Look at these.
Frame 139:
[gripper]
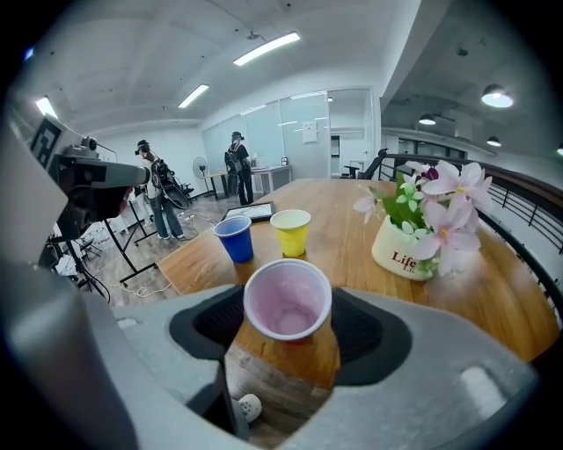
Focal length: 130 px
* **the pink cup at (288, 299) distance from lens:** 0.12 meters
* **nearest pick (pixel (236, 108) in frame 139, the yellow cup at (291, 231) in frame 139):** the yellow cup at (291, 231) in frame 139
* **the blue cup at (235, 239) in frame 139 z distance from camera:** 0.23 meters
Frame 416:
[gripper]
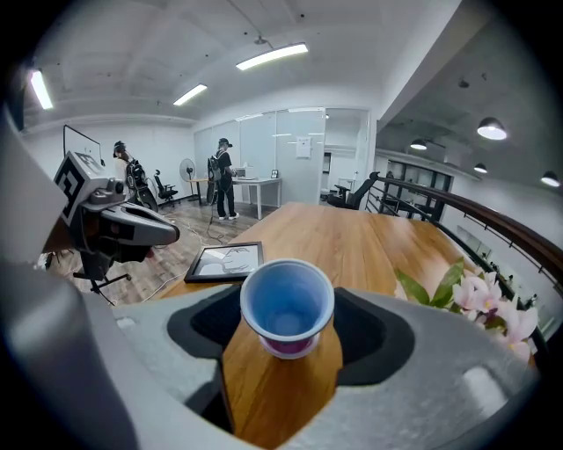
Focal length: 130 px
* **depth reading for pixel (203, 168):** 3.99 meters
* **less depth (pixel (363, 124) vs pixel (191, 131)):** pixel (363, 124)
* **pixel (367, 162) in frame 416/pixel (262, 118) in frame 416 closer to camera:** pixel (367, 162) in frame 416
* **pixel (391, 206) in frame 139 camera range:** 0.16 meters
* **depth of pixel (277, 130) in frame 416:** 2.76 meters
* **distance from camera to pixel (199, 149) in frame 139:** 4.15 meters
